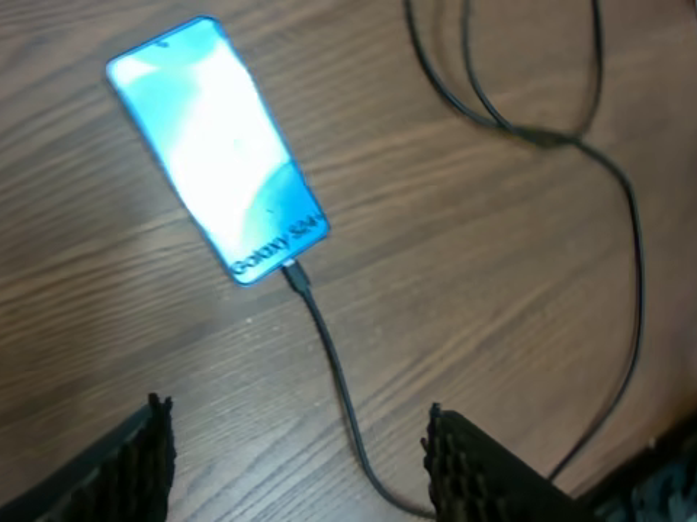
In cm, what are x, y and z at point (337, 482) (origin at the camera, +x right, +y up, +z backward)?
(-0.9, -16.5, -35.0)

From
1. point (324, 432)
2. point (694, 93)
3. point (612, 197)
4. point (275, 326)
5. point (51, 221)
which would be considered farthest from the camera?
point (694, 93)

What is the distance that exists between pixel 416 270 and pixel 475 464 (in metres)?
0.292

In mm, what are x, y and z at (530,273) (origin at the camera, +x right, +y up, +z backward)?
(151, -10, -410)

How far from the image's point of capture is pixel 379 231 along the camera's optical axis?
34.8 cm

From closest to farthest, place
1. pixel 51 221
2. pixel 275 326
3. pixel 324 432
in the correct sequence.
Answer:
1. pixel 51 221
2. pixel 275 326
3. pixel 324 432

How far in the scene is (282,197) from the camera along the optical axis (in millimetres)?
306

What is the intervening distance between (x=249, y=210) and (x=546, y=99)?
0.269m

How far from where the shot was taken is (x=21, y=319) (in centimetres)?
25.6

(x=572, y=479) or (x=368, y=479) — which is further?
(x=572, y=479)

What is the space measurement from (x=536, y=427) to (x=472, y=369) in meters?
0.092

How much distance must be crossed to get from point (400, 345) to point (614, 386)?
0.239 m

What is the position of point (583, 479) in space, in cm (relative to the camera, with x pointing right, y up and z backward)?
(21.6, -20.3, -45.5)

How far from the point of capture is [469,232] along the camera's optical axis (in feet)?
1.250

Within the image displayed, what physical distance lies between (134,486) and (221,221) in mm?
232

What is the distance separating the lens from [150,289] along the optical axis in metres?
0.285

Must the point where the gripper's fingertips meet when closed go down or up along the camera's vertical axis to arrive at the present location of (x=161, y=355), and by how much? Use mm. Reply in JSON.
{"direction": "down", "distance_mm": 27}

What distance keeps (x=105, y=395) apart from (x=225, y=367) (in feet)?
0.249

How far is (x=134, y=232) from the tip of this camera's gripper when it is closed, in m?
0.226

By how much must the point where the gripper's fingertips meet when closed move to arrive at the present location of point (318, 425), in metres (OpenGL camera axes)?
(-0.012, -0.085, -0.246)

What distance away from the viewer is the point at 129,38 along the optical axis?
26.9 cm

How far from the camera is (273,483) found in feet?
1.080

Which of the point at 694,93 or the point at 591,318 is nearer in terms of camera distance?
the point at 591,318

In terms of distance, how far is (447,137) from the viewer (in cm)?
36.6

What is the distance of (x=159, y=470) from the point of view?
84 mm

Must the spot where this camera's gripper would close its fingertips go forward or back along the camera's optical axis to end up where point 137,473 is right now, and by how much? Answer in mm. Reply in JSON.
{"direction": "back", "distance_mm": 21}

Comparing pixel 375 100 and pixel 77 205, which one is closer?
pixel 77 205
